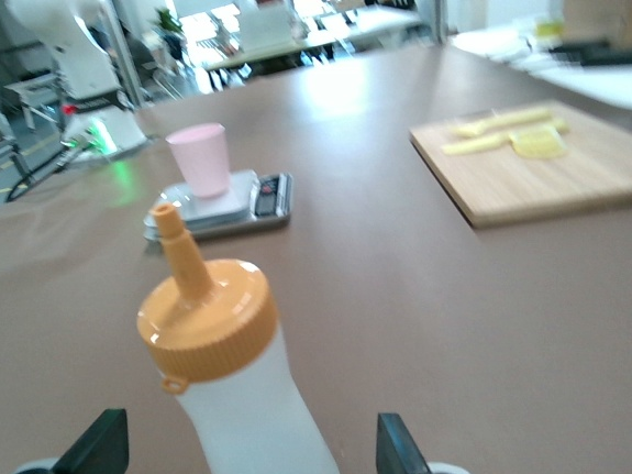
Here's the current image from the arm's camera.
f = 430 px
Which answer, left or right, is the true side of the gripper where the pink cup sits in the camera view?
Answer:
left
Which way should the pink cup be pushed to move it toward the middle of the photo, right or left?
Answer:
right
